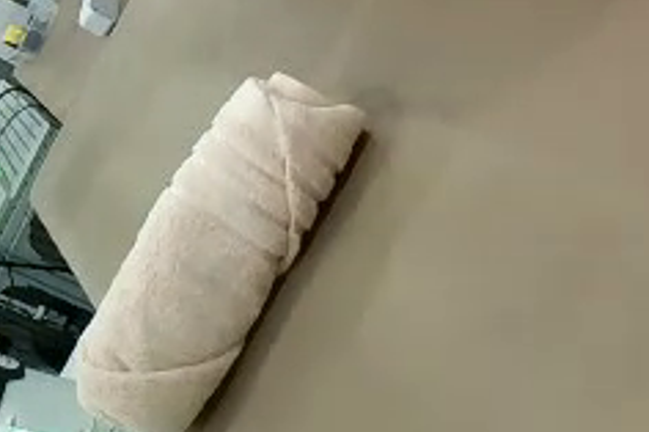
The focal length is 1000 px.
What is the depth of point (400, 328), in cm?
45.4
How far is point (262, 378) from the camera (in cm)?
54.2
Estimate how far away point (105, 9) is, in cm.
199.4
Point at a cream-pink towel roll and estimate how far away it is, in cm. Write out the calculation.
Position in the image: (221, 232)
Opposite edges: (120, 424), (303, 86)
Size in pixels = sqrt((303 - 120)^2 + (424 - 86)^2) = 384 px
Physical size: about 21.4 cm
Depth = focal length * physical size / size in pixels = 1000 * 21.4 / 384 = 55.7 cm
